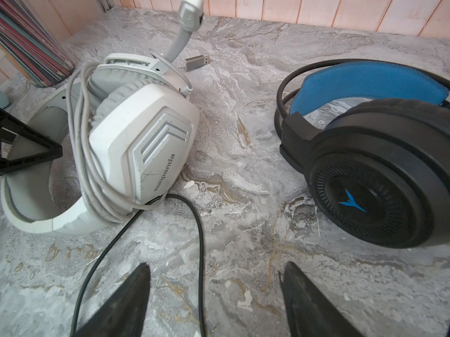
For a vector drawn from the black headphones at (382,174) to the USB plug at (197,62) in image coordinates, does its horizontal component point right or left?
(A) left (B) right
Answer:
(A) left
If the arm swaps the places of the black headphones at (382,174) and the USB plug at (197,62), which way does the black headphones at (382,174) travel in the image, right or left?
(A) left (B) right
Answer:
(A) left
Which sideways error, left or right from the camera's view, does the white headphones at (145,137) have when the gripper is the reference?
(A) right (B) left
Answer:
(B) left
